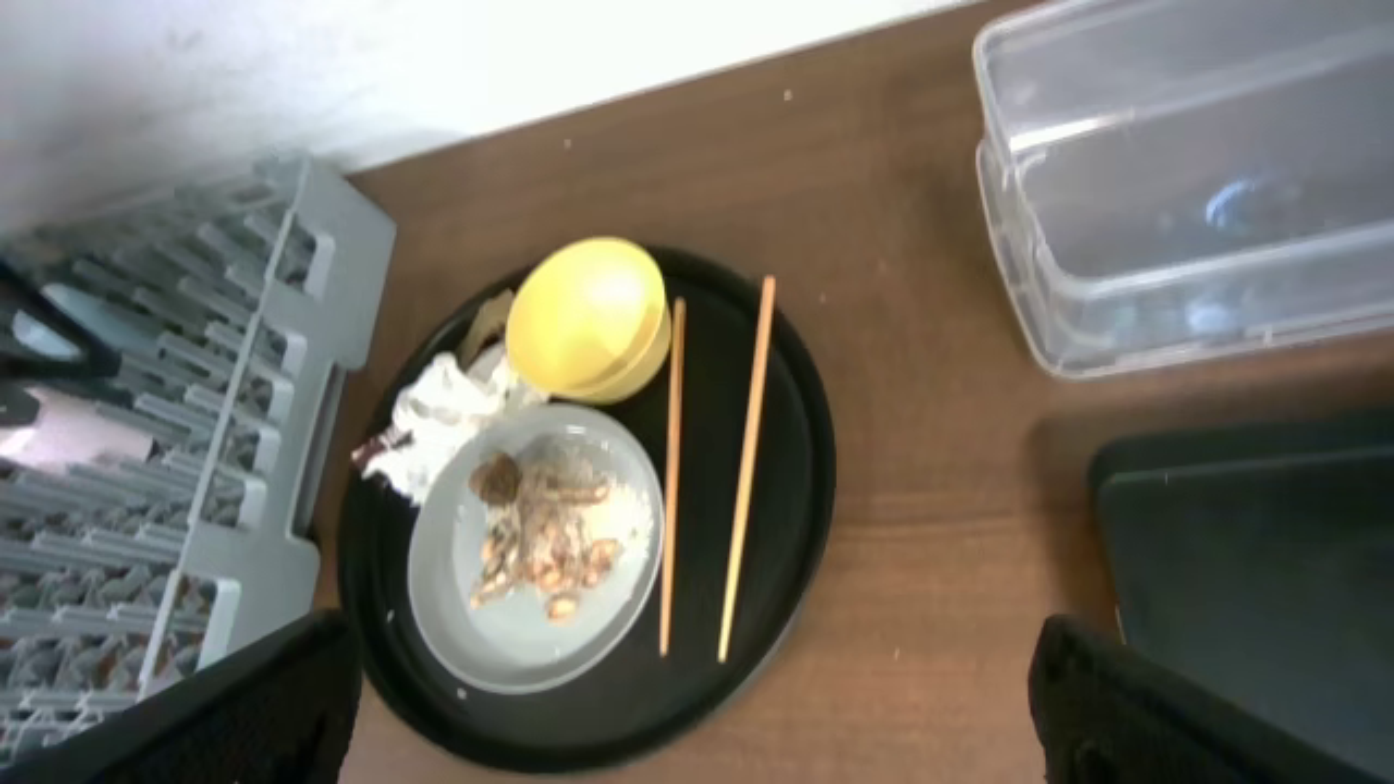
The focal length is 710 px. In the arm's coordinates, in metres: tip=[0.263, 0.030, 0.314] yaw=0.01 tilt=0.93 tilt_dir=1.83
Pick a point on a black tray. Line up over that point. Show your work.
Black tray: pixel (573, 728)
Going straight down, the gripper lands at: (886, 717)
Offset right in the image ≈ -0.179 m
Offset up in the image ≈ -0.005 m
Image right, in the arm's axes = (cos(yaw), sin(yaw)) = (cos(0.01), sin(0.01)) = (1.000, 0.010)
Image up, in the arm's axes = (-sin(yaw), cos(yaw)) = (-0.010, 1.000)
Move = offset right × image right + offset up × image up = -0.179 × (1.000, 0.010) + (-0.005) × (-0.010, 1.000) = (-0.179, -0.007) m
New position = tip + move = (0.263, 0.030) + (-0.179, -0.007) = (0.084, 0.023) m
Distance to move = √((-0.179)² + (-0.007)²) = 0.179 m
Lined up before moving (within 0.02 m)? 0.179 ≥ 0.02, so no
